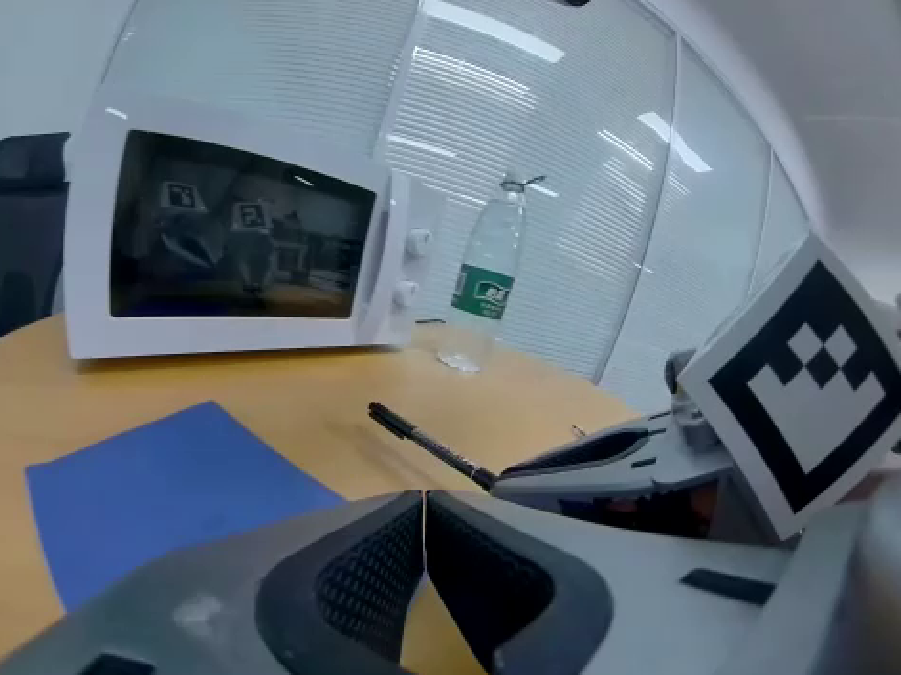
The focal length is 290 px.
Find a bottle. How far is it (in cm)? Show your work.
Position in the image: (494, 251)
Edge pixels: (464, 262), (513, 277)
Apparent size = √((513 - 464)² + (277 - 262)²) = 51 px
Physical size ≈ 7.8 cm
Depth = focal length · physical size / apparent size = 290 · 7.8 / 51 = 44.4 cm
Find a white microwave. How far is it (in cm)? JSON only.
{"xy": [217, 230], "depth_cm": 22.8}
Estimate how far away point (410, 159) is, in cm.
77.6
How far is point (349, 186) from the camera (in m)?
0.30
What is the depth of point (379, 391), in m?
0.32
